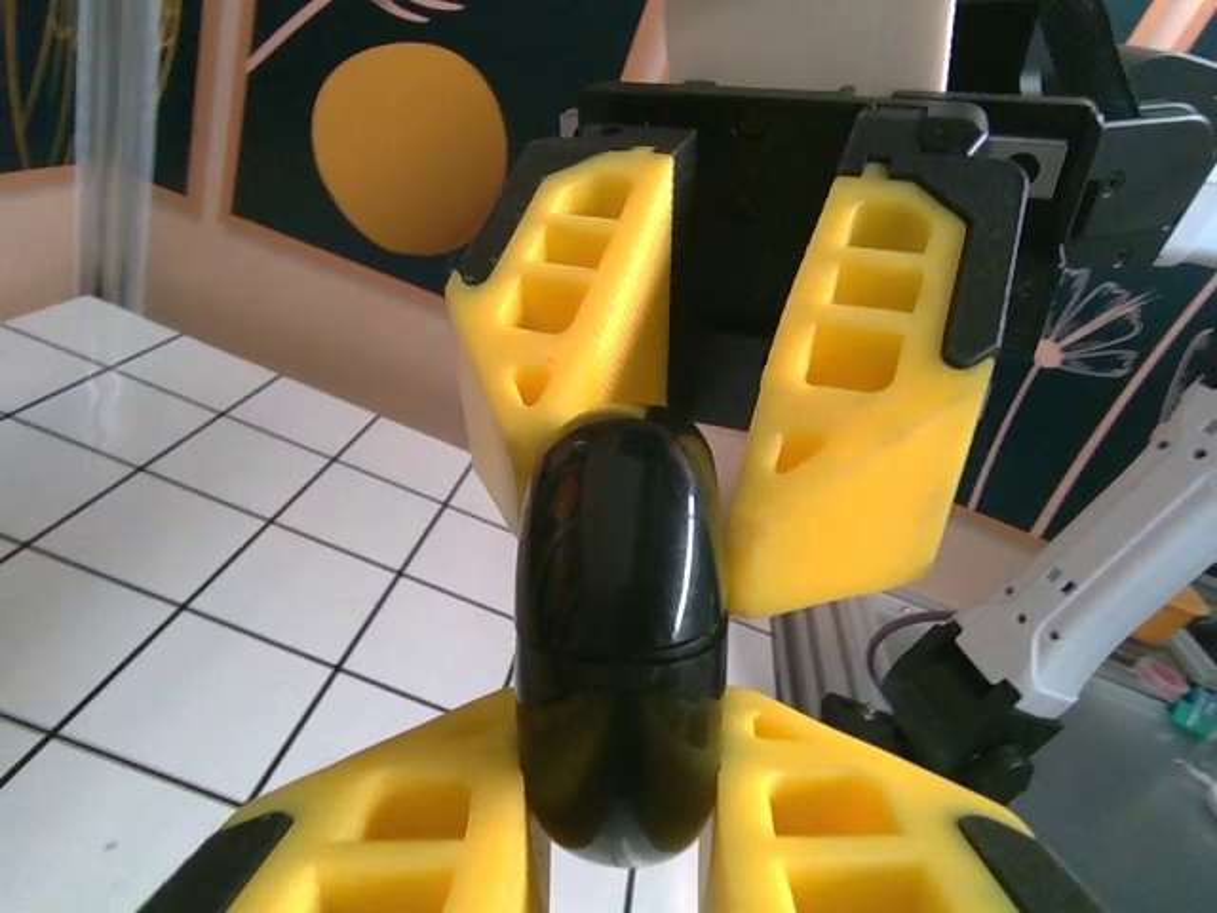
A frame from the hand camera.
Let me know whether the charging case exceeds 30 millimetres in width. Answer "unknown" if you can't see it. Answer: nope
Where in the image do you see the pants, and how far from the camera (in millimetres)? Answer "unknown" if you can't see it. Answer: unknown
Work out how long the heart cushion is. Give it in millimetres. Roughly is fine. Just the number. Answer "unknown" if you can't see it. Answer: unknown
